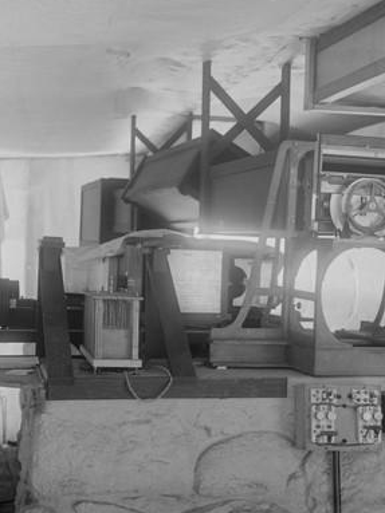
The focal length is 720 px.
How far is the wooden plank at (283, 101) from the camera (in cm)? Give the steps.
Endpoints: (285, 62), (283, 140)
Real span ≈ 34.9 cm
Span in the image = √((285 - 283)² + (140 - 62)²) = 78 px
Distance = focal length · real span / span in the image = 720 · 34.9 / 78 = 322.2 cm
